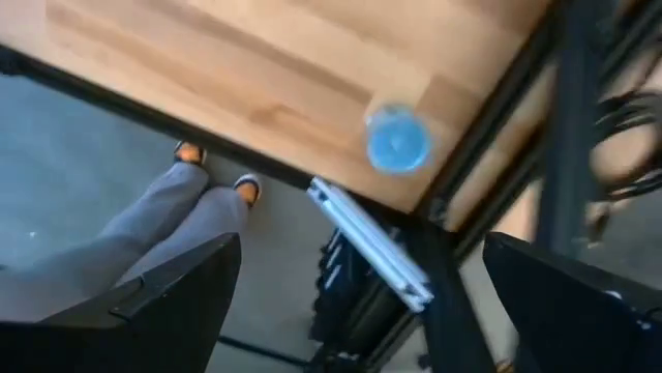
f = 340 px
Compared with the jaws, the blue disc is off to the right.
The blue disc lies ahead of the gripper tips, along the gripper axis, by 16.9 cm.
